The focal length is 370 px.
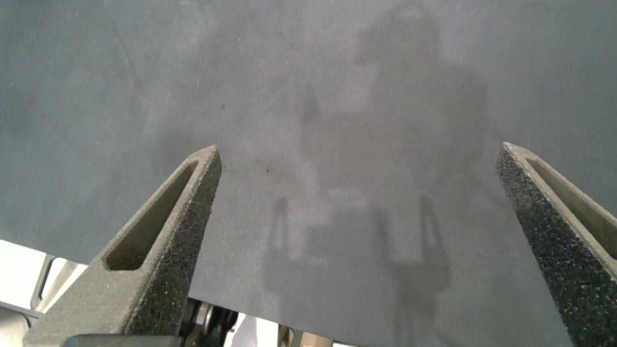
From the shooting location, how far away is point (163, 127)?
0.274 metres

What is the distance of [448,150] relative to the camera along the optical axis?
247 millimetres

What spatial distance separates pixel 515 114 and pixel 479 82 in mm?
33

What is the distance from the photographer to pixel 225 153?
0.266m

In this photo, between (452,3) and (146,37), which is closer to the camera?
(452,3)

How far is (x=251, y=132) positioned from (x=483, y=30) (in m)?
0.180

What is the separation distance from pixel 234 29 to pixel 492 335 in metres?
0.278

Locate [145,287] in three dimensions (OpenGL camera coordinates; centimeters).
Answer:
(-3.3, -2.3, -7.5)

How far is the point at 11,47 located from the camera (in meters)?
0.295

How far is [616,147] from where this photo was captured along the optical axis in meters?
0.234

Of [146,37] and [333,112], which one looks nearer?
[333,112]

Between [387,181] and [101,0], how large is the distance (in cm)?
25.9

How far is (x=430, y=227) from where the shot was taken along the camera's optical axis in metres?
0.244

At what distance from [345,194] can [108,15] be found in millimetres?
227

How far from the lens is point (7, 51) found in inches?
11.62

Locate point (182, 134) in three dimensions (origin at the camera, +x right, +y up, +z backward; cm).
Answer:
(-9.1, 2.8, -27.1)

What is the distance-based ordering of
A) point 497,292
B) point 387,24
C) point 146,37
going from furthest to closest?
point 146,37, point 387,24, point 497,292

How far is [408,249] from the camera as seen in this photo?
24.5 cm

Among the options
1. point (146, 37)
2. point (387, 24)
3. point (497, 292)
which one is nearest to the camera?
point (497, 292)

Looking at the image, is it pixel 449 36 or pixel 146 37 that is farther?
pixel 146 37

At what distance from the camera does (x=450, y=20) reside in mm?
254

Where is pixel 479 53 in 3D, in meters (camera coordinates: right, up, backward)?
(0.120, 0.084, -0.250)
